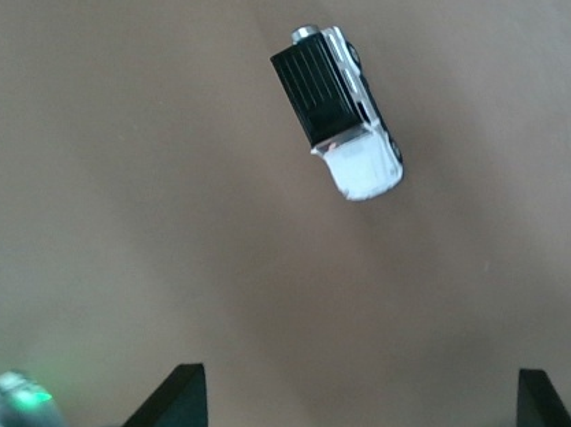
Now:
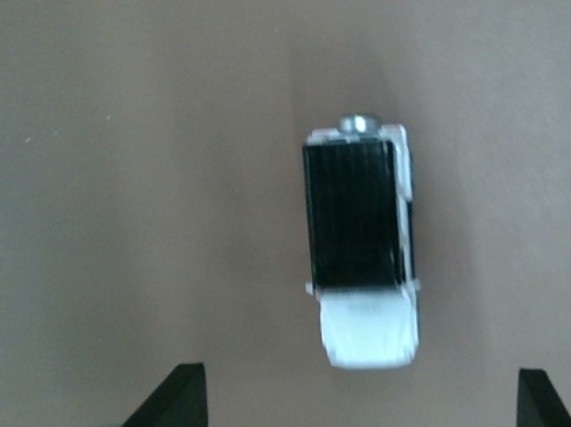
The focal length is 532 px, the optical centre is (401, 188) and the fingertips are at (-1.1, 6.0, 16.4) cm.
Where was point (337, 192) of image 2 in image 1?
[300, 79]
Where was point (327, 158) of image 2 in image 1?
[287, 59]
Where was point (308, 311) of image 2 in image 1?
[324, 172]
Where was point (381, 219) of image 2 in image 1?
[333, 85]
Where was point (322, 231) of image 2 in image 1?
[300, 108]
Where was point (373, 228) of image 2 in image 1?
[330, 93]
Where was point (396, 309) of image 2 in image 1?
[372, 144]
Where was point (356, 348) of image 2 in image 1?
[360, 182]
